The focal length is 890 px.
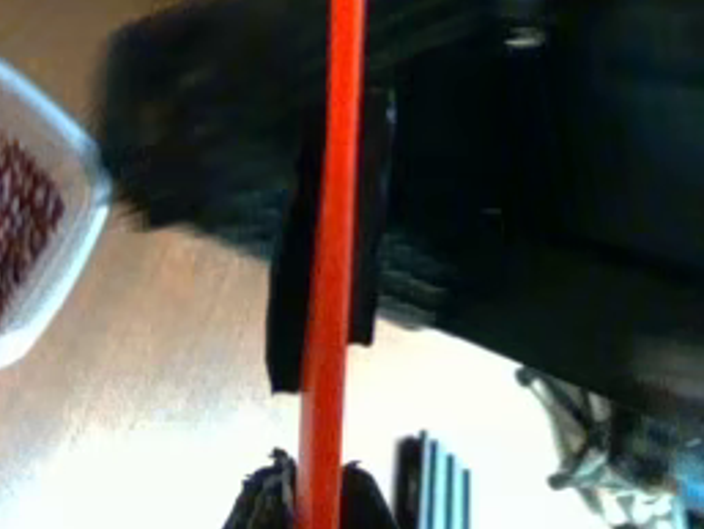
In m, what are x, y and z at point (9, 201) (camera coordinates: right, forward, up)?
(-0.172, 0.441, 0.032)

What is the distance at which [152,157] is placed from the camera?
9.1 centimetres

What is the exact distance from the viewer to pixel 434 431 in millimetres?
723

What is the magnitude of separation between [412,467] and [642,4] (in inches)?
23.10

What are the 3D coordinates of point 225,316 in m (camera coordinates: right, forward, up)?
(-0.085, 0.597, -0.034)

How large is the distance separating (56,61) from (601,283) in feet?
1.757

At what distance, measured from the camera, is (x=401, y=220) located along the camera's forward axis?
134mm

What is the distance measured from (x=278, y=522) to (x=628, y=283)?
0.216ft

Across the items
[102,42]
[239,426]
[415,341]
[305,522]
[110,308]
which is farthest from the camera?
[415,341]

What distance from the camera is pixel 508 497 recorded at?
2.500 feet

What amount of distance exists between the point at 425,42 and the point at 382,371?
59.2 centimetres

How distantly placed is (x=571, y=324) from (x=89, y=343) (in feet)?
1.341

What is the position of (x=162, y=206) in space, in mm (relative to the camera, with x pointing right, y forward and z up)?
(-20, 94, 6)

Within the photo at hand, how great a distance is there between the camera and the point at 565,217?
131 mm

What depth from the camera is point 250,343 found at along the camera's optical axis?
602mm

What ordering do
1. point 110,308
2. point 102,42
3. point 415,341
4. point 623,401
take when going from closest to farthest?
point 623,401, point 110,308, point 102,42, point 415,341

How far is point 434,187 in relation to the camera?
13.5 centimetres

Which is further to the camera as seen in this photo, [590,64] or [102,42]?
[102,42]

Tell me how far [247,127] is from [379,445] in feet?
1.898

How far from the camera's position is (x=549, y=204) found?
0.133 metres

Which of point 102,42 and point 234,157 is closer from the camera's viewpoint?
point 234,157

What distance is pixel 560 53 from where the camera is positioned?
12.9 centimetres
